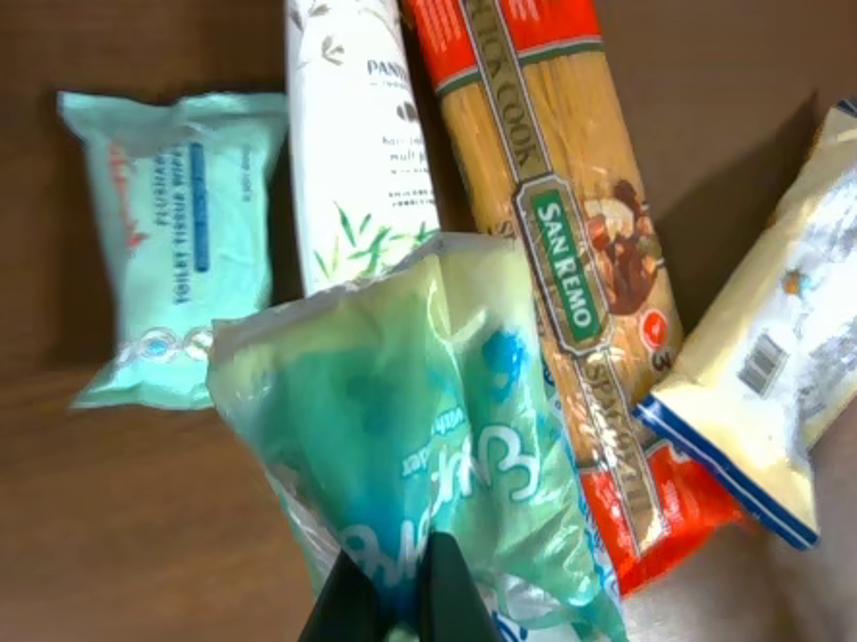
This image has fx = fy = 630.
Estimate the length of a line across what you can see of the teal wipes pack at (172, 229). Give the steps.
True span ≈ 12.3 cm
Edges: (172, 105), (172, 408)
Span in pixels = 408 - 105 = 303 px
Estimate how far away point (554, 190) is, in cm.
27.5
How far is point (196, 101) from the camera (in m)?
0.254
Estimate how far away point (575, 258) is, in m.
0.278
